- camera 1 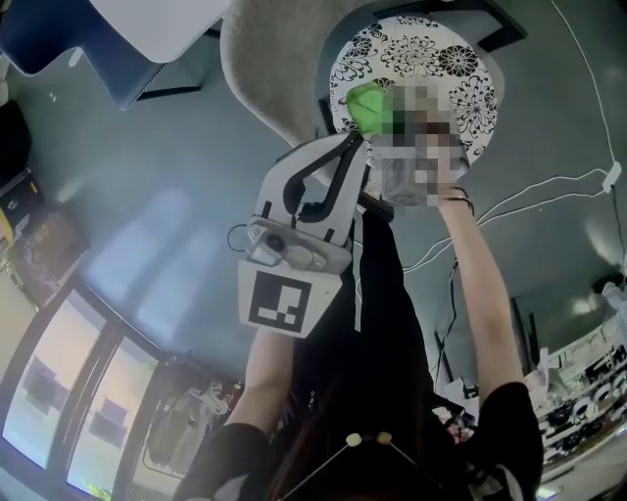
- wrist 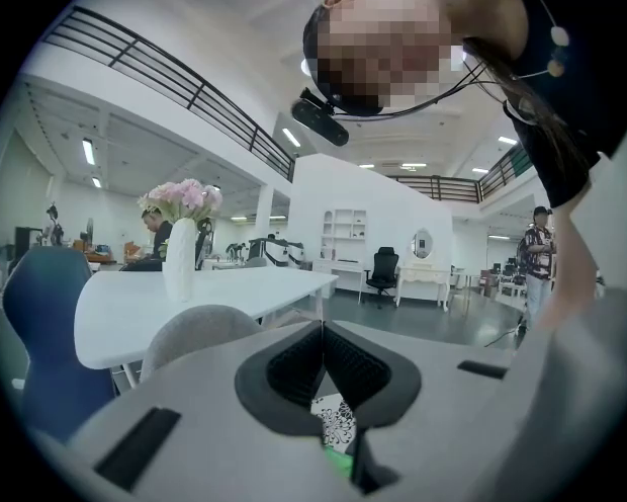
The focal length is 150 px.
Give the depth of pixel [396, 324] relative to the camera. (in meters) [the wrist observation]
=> Seen from the camera, pixel [396, 324] lies at a depth of 1.82 m.
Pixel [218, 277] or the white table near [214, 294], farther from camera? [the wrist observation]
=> Ranking pixel [218, 277] and the white table near [214, 294] by depth, the farther comes out as pixel [218, 277].
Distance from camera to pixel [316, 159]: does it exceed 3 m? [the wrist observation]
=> Yep
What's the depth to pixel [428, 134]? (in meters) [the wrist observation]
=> Pixel [428, 134] lies at roughly 4.09 m from the camera.
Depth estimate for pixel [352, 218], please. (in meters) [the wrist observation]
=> The depth of pixel [352, 218] is 3.11 m.
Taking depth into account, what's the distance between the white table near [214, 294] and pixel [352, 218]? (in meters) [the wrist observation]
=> The vector from the white table near [214, 294] to pixel [352, 218] has a length of 3.05 m.
